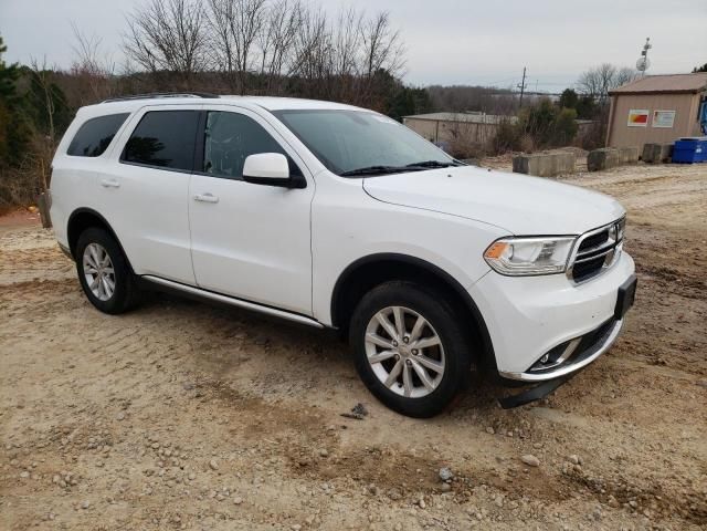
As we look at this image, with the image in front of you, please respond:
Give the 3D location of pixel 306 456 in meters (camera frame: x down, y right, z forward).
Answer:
(1.02, -0.25, 3.02)

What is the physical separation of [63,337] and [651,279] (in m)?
5.63

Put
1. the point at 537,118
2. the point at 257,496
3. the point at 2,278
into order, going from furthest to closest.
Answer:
the point at 537,118, the point at 2,278, the point at 257,496

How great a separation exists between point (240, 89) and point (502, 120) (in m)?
10.5

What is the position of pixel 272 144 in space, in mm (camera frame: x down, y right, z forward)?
(-788, -529, 3670)

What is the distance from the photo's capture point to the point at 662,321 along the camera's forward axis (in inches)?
187

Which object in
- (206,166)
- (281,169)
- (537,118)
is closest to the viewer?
(281,169)

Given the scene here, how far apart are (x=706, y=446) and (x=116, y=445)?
3.23m

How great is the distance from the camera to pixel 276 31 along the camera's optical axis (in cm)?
1805

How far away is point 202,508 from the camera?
8.66 feet

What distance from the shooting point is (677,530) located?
2479 mm

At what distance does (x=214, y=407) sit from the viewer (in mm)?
3508

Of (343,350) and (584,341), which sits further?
(343,350)

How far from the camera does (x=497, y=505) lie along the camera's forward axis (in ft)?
8.73

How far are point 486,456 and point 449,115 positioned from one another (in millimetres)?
34115

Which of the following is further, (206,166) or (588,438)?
(206,166)

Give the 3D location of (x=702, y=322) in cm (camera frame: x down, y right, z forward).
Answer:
(48, 293, 473)

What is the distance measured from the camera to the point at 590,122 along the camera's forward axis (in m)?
29.9

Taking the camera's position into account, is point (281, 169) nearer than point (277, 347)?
Yes

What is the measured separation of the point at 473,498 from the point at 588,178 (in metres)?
13.4

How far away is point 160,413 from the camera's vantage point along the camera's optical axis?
136 inches

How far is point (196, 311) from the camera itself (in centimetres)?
511

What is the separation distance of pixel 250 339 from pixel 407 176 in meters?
1.89
